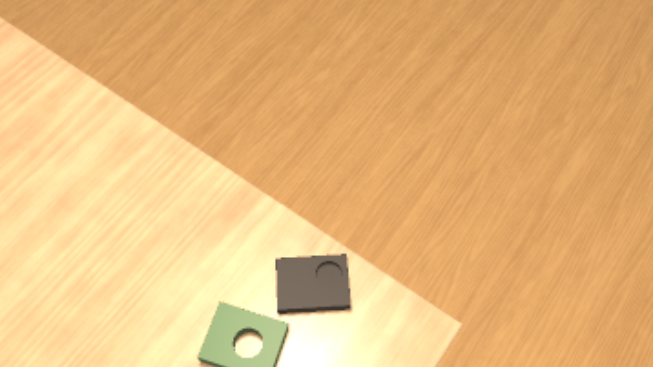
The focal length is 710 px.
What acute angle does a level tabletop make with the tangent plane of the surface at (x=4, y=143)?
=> Around 0 degrees.
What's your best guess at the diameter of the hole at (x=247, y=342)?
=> Around 32 millimeters.
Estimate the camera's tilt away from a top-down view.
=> Around 28 degrees.
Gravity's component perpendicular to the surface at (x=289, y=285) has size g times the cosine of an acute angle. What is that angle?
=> Around 0 degrees.
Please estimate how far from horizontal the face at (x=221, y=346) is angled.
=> Around 0 degrees.
